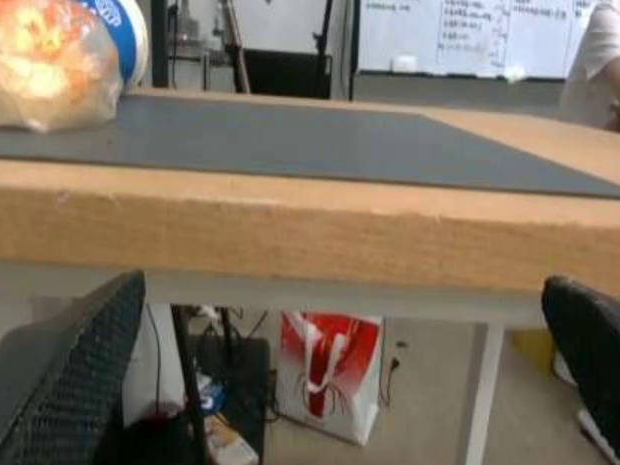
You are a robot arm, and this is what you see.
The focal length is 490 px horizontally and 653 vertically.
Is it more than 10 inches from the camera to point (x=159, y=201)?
no

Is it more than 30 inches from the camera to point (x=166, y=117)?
no

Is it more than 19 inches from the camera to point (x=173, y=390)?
yes

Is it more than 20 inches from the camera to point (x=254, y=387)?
yes

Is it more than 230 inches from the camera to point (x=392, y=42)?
no

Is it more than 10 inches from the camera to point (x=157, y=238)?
no

